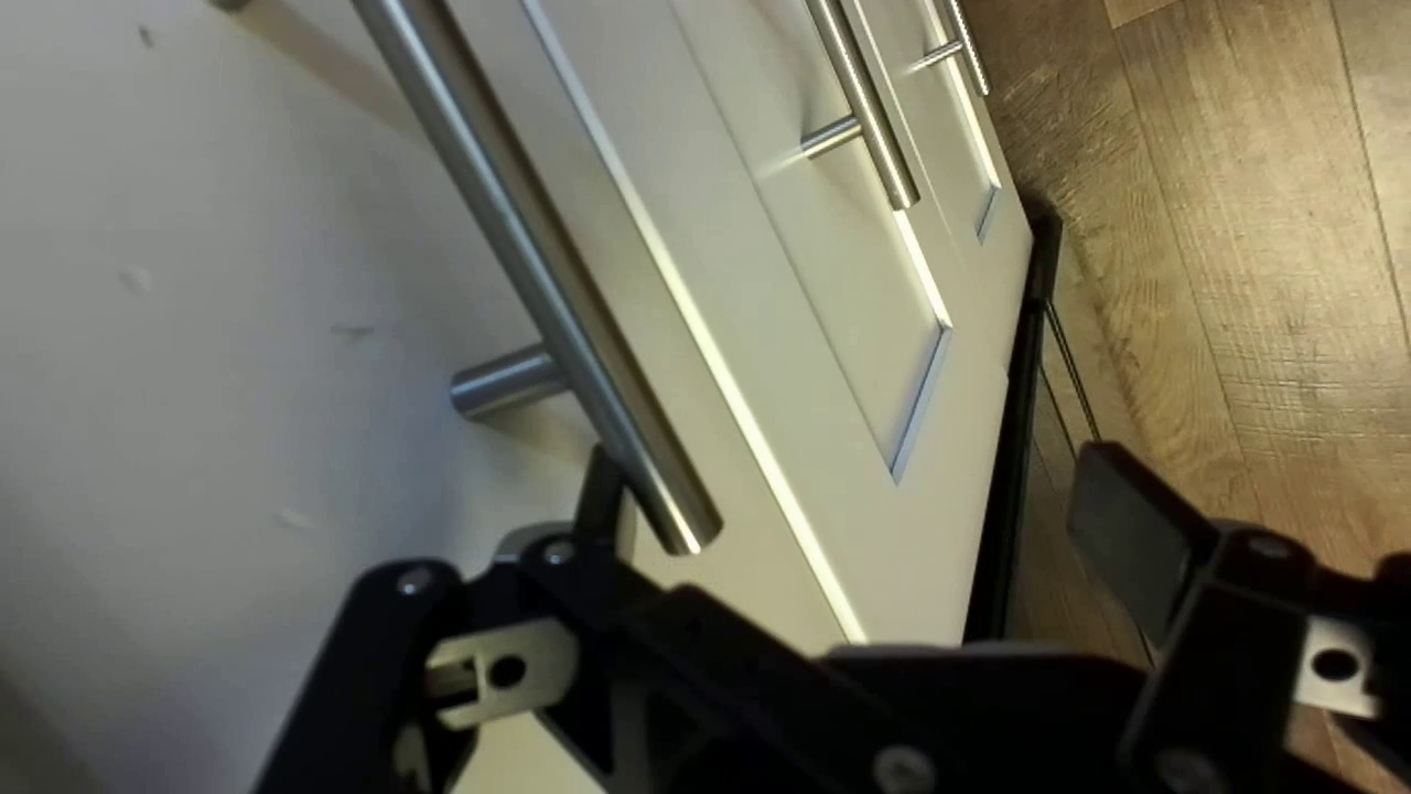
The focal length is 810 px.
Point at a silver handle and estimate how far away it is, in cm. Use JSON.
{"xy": [502, 191], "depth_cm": 12.4}
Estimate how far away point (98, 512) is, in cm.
10.0
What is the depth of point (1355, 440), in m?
0.874
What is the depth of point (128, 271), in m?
0.110
